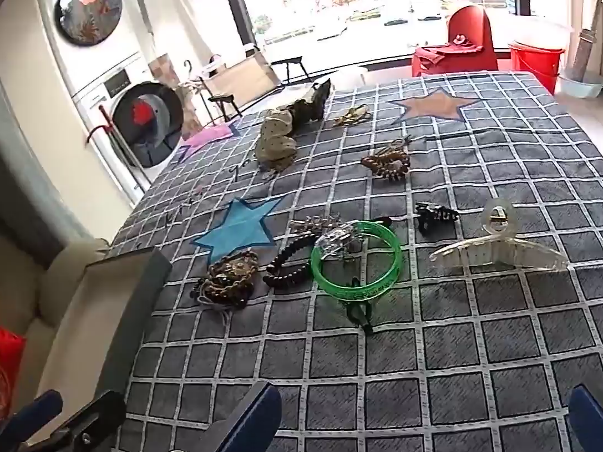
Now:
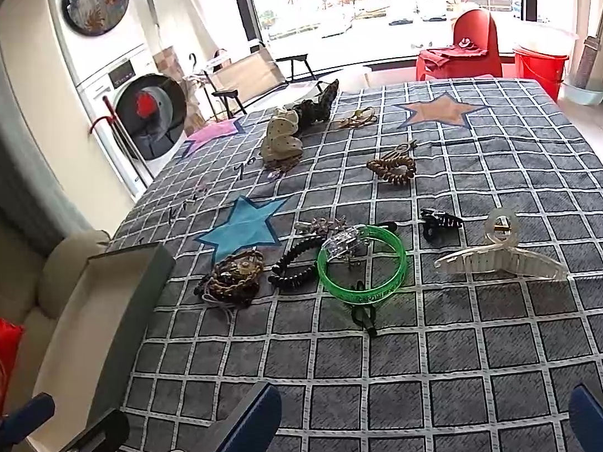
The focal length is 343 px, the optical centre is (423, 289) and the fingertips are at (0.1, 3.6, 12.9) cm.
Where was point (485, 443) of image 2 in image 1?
[486, 441]
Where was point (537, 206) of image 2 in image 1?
[534, 196]
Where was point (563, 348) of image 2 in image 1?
[565, 340]
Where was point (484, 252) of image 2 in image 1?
[481, 243]
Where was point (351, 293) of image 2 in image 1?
[346, 290]
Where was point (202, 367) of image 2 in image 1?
[198, 370]
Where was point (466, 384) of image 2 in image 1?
[465, 380]
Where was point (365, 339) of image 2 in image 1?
[361, 336]
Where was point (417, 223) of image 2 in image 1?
[413, 217]
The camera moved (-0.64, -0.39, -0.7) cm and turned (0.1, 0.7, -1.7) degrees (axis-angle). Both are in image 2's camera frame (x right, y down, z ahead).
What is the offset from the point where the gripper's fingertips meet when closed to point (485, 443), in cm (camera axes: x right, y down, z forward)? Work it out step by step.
In image 1: (486, 441)
Lens distortion: too large to triangulate
Estimated depth ~ 20.4 cm
Right of the camera ~ 4.1 cm
Down from the camera ~ 10.1 cm
From the fingertips = (right, down, depth) - fingertips = (4.1, 10.1, 20.4) - (0.1, 3.6, 12.9) = (4.0, 6.5, 7.5) cm
Is that point where the fingertips would close? no
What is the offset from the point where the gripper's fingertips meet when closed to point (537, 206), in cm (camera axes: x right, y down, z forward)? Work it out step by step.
In image 1: (534, 196)
Lens distortion: small
With the camera's turn undone = (534, 196) rotated by (-0.1, -0.7, 1.7) degrees = (532, 200)
Disparity in y = 200 - 206 = -6 px, too small to triangulate
Estimated depth ~ 33.3 cm
Right of the camera ~ 11.8 cm
Down from the camera ~ -8.6 cm
From the fingertips = (right, down, depth) - fingertips = (11.8, -8.6, 33.3) - (0.1, 3.6, 12.9) = (11.7, -12.2, 20.4) cm
Is that point where the fingertips would close? no
